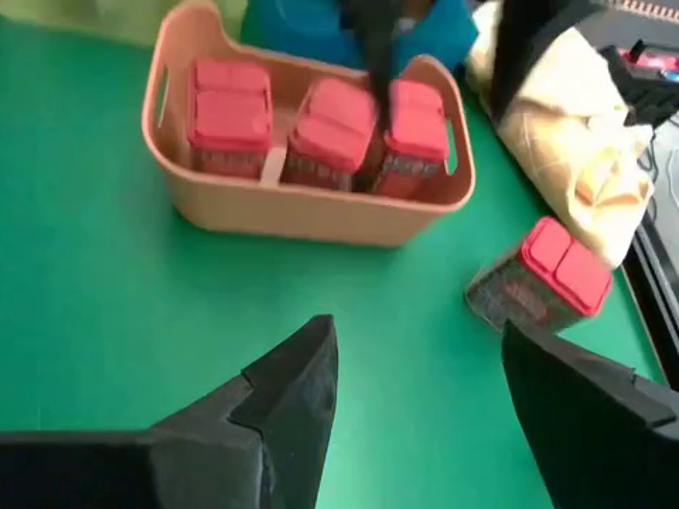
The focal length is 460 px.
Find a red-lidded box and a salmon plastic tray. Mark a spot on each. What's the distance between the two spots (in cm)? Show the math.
Red-lidded box: at (543, 287), depth: about 30.0 cm
Salmon plastic tray: at (229, 204), depth: about 27.4 cm
Offset in the image plane: about 20.5 cm
Depth offset = 30.0 - 27.4 = 2.6 cm
Total distance = sqrt(offset in the image plane^2 + depth offset^2) = sqrt(20.5^2 + 2.6^2) = 20.7 cm
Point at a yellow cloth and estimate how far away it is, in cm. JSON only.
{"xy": [569, 140], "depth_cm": 41.8}
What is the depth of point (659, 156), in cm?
217.2
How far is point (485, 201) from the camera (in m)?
0.42
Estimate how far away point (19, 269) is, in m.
0.26
